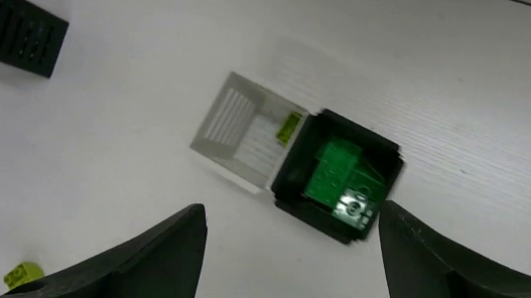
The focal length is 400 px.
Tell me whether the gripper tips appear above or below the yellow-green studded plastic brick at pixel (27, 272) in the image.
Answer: Above
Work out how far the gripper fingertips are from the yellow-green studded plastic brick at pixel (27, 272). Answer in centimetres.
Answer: Around 44.8 centimetres
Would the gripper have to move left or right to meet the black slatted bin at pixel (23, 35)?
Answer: Left
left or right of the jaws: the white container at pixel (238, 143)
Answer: Left
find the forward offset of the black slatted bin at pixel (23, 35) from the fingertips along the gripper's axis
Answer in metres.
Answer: Around 0.305 metres
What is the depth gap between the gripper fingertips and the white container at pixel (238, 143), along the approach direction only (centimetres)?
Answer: Around 20.5 centimetres
